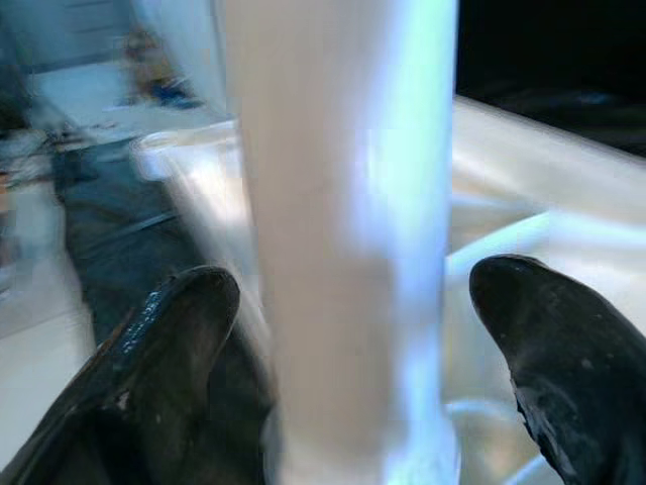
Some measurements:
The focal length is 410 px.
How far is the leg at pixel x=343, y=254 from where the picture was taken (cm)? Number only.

8.6

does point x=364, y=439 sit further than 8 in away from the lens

no

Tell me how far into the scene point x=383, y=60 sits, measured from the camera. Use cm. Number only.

7.3

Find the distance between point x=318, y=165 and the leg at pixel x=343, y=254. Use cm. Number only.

1.9

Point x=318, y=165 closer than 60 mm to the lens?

no

